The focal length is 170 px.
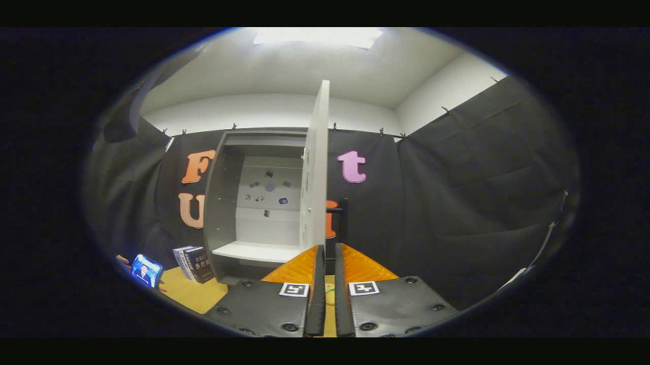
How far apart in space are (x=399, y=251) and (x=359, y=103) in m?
2.520

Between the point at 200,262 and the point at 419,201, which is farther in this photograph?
the point at 419,201

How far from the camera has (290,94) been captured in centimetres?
212.9

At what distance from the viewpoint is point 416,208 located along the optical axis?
1.068m

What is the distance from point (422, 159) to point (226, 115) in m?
2.473

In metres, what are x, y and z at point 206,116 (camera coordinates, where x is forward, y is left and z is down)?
(1.736, 1.802, -1.230)

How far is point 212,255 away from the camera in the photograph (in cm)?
54.0

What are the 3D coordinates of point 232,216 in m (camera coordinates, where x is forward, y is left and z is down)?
(0.787, 0.524, 0.172)

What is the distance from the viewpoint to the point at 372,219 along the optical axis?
3.655 ft

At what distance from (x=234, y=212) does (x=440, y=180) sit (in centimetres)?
128.6

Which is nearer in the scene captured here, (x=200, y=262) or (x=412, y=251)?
(x=200, y=262)

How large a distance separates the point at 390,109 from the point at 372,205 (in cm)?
232.0

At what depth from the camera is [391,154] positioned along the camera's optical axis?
130.1 cm

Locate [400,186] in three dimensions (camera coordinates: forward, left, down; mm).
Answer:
(1222, -563, -21)

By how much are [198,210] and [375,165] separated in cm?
140.6

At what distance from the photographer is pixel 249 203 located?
2.845ft

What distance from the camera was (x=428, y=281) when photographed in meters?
0.767

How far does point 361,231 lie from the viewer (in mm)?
1081

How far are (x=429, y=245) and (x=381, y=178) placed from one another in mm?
665

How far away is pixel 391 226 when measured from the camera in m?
1.112
